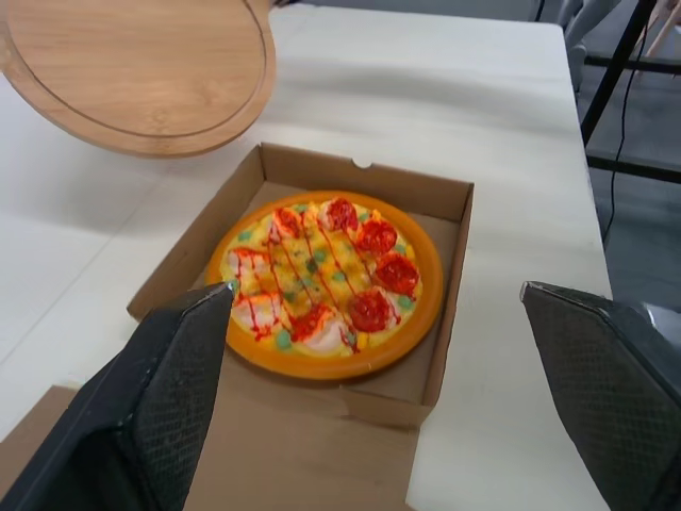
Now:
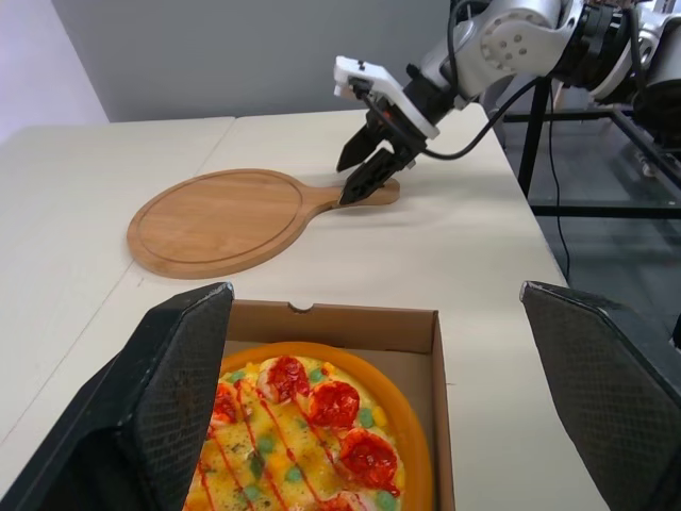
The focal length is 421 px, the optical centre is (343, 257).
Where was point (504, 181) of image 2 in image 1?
[563, 102]
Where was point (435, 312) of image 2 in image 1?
[471, 185]
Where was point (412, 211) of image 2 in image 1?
[469, 114]
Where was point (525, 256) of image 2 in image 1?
[562, 167]
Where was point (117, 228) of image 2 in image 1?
hidden
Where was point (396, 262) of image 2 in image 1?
[445, 153]
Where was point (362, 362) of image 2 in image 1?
[403, 214]
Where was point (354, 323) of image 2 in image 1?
[402, 185]
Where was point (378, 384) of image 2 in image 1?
[413, 231]
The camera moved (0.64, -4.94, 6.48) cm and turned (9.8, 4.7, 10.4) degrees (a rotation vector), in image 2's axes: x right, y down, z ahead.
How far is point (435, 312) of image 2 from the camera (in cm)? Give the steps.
Match in image 1: (471, 185)
Lens distortion: small
Without the rotation = (471, 185) rotated by (-9.8, -4.7, -10.4) degrees = (424, 240)
Parallax in y = 240 - 312 = -72 px
Pixels from centre = 240 - 257 = -17 px
Depth = (focal length * move down - pixels from centre * move ahead) / parallax = (421 * (-4.94) - (-17) * 6.48) / (-72) = (-2079.74 - (-110.16)) / (-72) = -1969.58 / (-72) = 27.4 cm
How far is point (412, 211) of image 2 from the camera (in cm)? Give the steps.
Match in image 1: (469, 114)
Lens distortion: small
Without the rotation = (469, 114) rotated by (-9.8, -4.7, -10.4) degrees = (408, 176)
Parallax in y = 176 - 211 = -35 px
Pixels from centre = 176 - 257 = -81 px
Depth = (focal length * move down - pixels from centre * move ahead) / parallax = (421 * (-4.94) - (-81) * 6.48) / (-35) = (-2079.74 - (-524.88)) / (-35) = -1554.86 / (-35) = 44.4 cm
